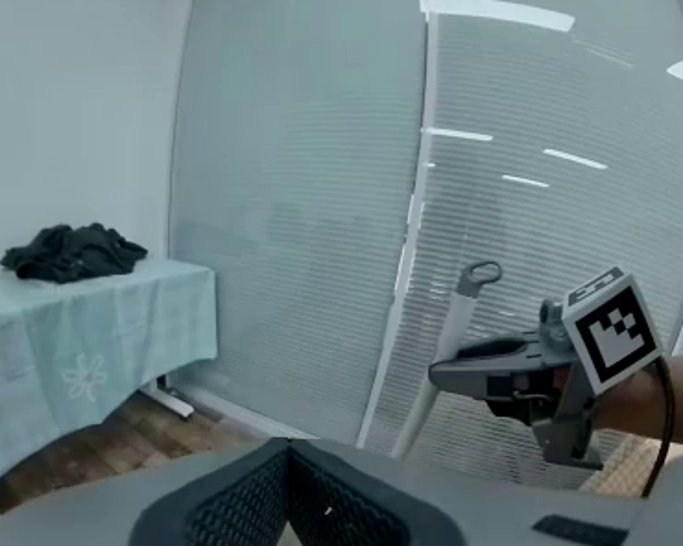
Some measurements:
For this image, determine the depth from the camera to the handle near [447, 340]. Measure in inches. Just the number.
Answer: 10.1
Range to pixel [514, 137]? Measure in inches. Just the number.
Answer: 31.9
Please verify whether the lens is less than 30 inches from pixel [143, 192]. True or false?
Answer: false
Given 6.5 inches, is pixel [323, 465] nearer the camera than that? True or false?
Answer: true
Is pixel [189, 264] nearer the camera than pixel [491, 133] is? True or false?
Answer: false
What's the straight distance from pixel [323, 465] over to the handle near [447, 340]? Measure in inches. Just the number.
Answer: 8.0
